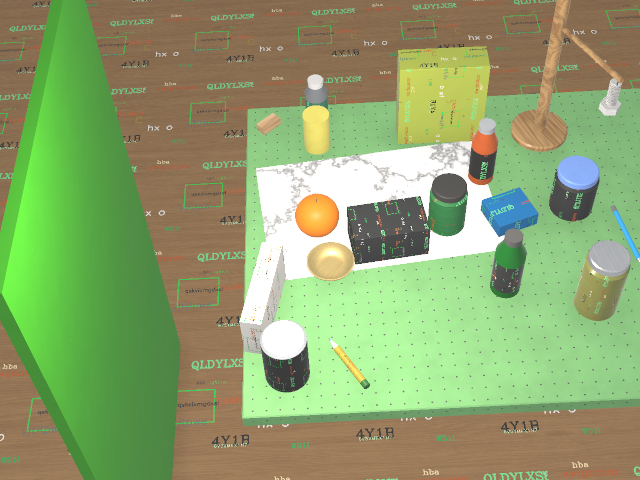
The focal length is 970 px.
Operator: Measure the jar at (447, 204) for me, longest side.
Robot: approximately 0.12 meters
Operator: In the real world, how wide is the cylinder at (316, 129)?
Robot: approximately 0.05 meters
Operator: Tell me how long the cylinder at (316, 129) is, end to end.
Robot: approximately 0.10 meters
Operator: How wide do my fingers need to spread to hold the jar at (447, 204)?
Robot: approximately 0.07 meters
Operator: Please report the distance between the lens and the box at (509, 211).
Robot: approximately 1.77 meters
